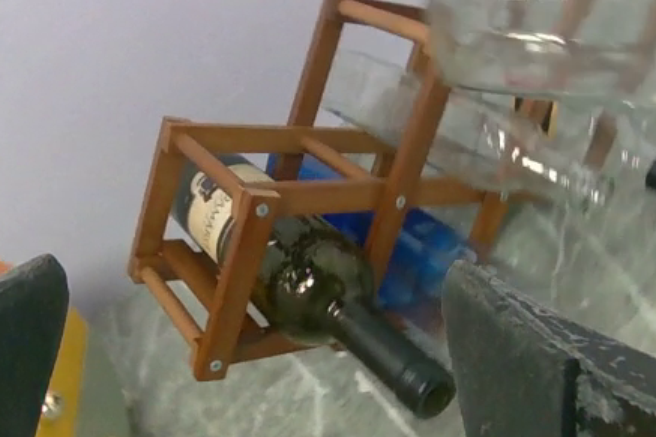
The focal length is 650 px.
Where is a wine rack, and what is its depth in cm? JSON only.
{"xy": [389, 188], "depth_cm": 41.6}
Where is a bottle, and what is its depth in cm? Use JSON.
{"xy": [314, 283], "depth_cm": 38.4}
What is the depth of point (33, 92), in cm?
59.2
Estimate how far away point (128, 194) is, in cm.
67.9
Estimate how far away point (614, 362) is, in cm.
8.8
